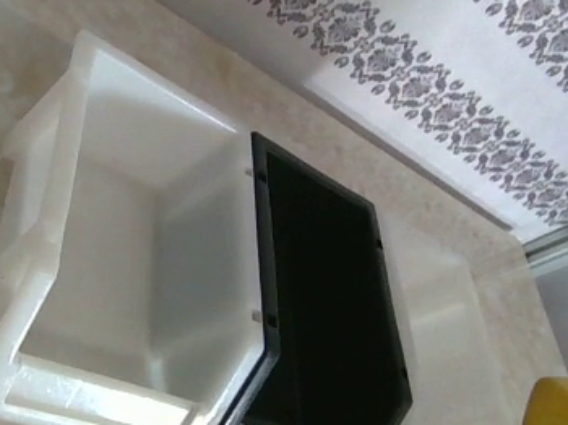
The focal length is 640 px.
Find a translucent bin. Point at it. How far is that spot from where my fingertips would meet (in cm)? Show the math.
Where the fingertips would meet: pixel (207, 407), depth ≈ 9.4 cm
Translucent bin: pixel (117, 294), depth ≈ 36.0 cm
Ahead = object depth - fingertip depth = 36.0 - 9.4 = 26.6 cm
Right of the fingertips ≈ -4.8 cm
Down from the fingertips ≈ 3.3 cm
Total distance = sqrt(ahead^2 + right^2 + down^2) = sqrt(26.6^2 + (-4.8)^2 + 3.3^2) = 27.2 cm
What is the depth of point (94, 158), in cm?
39.1
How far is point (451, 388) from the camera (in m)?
0.48
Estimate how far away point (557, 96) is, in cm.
67.5
